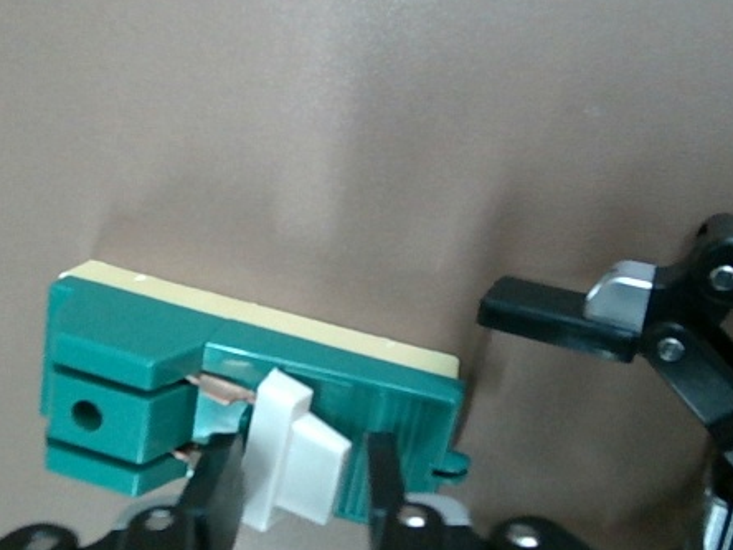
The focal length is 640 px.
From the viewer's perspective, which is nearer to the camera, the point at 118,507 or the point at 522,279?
the point at 522,279

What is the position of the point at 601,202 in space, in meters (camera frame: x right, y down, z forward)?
(0.061, -0.019, 0.166)

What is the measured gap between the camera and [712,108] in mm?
156

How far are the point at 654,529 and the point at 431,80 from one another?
0.470ft

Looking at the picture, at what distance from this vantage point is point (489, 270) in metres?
0.18

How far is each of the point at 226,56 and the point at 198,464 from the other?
0.348 feet

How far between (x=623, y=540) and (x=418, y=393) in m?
0.09

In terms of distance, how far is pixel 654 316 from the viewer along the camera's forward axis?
5.56 inches

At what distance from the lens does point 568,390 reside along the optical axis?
18.3 centimetres

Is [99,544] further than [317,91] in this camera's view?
No

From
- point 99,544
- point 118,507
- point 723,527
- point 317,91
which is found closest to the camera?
point 99,544

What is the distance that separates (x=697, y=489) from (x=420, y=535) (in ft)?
0.36

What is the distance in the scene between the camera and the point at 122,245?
0.633ft

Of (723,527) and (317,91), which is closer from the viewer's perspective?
(723,527)

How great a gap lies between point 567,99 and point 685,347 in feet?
0.22

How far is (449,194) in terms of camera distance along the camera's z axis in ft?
0.56

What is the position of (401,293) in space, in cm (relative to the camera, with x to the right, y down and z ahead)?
(1.0, 0.5, 18.2)

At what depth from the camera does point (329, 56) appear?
6.58 inches

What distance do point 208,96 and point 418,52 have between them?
0.195ft

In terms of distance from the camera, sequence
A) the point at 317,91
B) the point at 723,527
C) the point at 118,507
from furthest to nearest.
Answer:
the point at 118,507 → the point at 317,91 → the point at 723,527

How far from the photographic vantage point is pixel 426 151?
0.17 m

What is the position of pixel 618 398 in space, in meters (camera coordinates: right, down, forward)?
(0.070, 0.034, 0.181)

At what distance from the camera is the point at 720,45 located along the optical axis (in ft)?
0.50
